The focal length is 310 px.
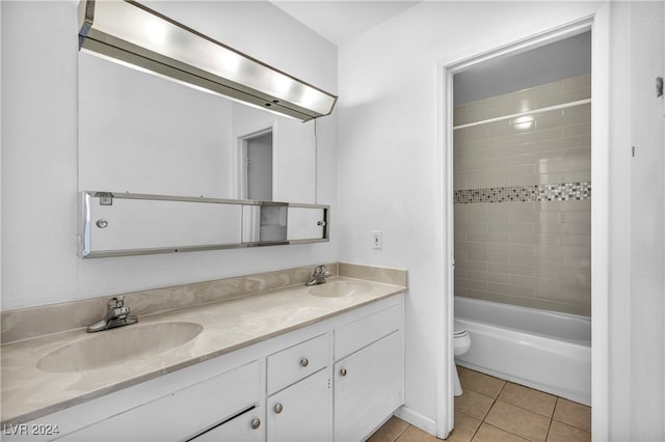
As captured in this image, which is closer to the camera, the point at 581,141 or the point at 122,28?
the point at 122,28

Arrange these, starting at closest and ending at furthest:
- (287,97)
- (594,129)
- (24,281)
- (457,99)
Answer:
(24,281), (594,129), (287,97), (457,99)

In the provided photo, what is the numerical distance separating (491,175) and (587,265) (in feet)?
3.50

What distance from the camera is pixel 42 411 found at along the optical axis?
67cm

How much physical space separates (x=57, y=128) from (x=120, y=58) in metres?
0.37

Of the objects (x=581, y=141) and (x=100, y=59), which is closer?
(x=100, y=59)

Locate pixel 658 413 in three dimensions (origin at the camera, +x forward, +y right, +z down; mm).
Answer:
(672, 717, 424)

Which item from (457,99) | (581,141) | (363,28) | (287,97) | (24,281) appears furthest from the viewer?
(457,99)

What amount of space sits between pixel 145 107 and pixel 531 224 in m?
2.99

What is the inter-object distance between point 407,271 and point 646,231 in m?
1.15

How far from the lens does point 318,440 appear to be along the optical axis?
130 centimetres

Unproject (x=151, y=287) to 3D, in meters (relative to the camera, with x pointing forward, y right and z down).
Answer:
(1.33, -0.79, 0.29)

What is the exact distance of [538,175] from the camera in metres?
2.69

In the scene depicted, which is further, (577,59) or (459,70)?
(577,59)

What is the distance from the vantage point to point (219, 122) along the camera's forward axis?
5.07 feet

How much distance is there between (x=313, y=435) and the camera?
1279mm

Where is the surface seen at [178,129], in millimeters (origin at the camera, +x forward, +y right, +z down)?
(1402, -709, -422)

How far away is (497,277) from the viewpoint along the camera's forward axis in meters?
2.93

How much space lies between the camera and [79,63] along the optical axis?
116cm

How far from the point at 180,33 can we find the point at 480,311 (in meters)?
3.12

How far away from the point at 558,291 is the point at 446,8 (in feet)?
7.79

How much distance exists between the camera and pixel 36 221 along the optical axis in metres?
1.07

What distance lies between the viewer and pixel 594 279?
130cm
